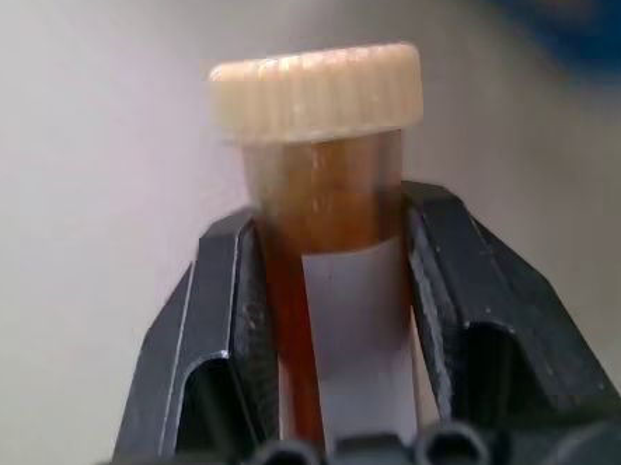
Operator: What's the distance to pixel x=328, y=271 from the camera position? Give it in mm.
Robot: 83
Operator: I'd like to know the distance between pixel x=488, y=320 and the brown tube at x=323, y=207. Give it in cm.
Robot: 2.8
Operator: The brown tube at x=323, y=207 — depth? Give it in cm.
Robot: 8.0
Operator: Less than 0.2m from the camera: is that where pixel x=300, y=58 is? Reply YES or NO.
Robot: YES
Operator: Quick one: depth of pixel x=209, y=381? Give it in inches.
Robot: 2.5
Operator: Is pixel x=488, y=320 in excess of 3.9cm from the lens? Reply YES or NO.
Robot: YES
